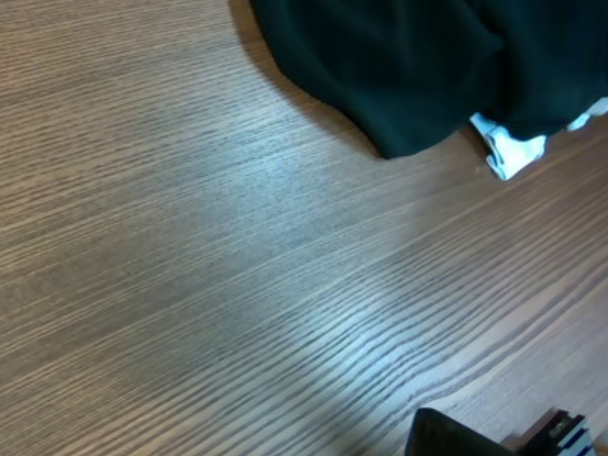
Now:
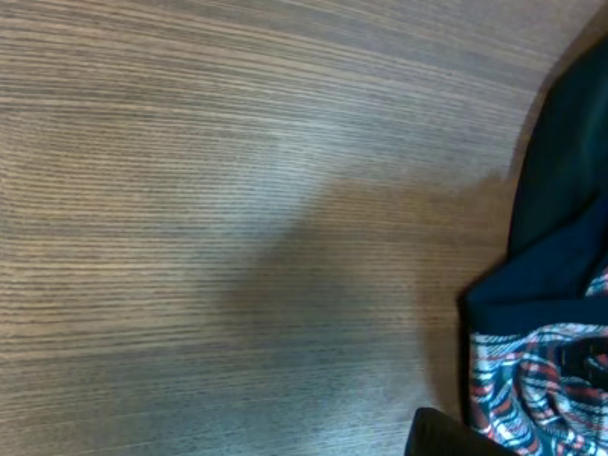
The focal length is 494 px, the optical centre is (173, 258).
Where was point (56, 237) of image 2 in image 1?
out of view
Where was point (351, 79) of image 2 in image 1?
out of view
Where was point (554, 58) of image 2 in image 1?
out of view
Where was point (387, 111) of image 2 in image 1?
out of view
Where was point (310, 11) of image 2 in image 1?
out of view
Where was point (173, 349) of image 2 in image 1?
out of view
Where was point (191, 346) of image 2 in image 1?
out of view
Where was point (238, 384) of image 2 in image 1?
[9, 262]
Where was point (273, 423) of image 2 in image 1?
[68, 286]
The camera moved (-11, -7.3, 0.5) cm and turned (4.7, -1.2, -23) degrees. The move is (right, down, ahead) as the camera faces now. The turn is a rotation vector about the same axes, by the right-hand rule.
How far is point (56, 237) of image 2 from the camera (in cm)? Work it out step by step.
In image 1: out of view, so can't triangulate
Estimated depth ≈ 20.7 cm
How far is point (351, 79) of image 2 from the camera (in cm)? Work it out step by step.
In image 1: out of view, so can't triangulate
Estimated depth ≈ 25.5 cm
